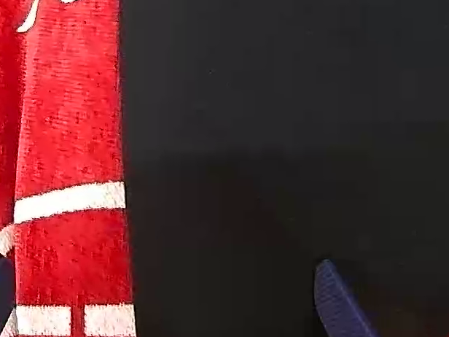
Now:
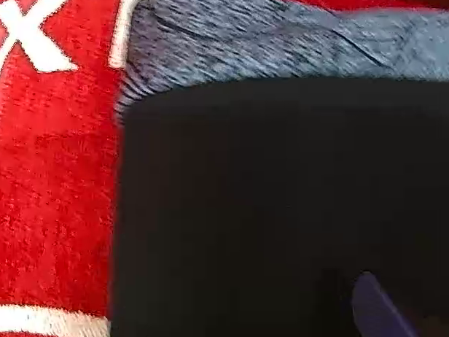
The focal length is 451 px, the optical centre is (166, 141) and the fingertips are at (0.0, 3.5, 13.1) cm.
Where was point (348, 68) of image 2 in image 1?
out of view
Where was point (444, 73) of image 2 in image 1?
out of view
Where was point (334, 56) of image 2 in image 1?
out of view
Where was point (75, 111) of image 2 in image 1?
[95, 23]
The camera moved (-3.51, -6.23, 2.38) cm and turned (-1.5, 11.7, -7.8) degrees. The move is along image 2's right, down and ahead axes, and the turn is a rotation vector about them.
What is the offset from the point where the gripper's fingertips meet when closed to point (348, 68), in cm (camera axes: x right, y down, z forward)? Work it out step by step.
Match in image 1: out of view, so can't triangulate
Depth by eye ≈ 14.5 cm
Right of the camera ≈ 6.3 cm
Down from the camera ≈ -2.5 cm
From the fingertips = (right, down, depth) − fingertips = (6.3, -2.5, 14.5) − (0.0, 3.5, 13.1) = (6.3, -6.0, 1.4) cm
Would closing now pinch that exact spot? no
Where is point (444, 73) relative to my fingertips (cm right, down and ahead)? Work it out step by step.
Match in image 1: out of view, so can't triangulate
Depth by eye ≈ 14.7 cm
Right of the camera ≈ 10.6 cm
Down from the camera ≈ -2.6 cm
From the fingertips = (right, down, depth) − fingertips = (10.6, -2.6, 14.7) − (0.0, 3.5, 13.1) = (10.6, -6.1, 1.6) cm
Would closing now pinch that exact spot? no
